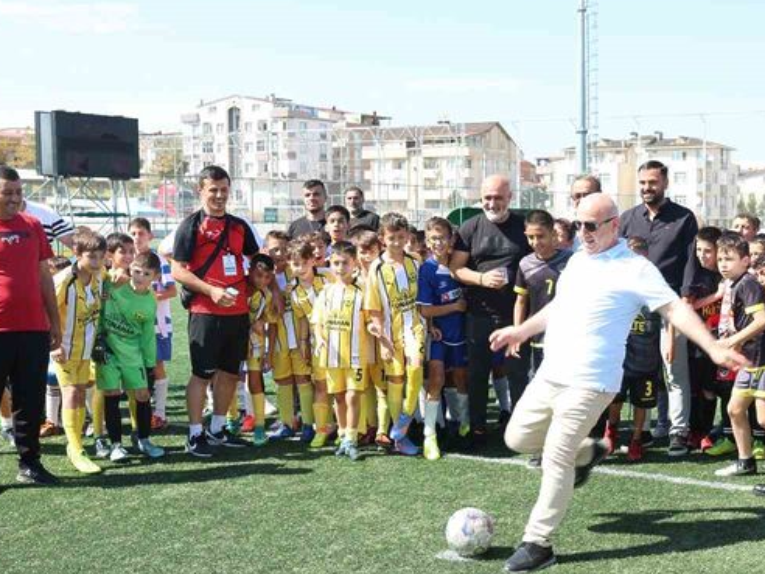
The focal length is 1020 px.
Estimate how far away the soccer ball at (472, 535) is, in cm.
538.3
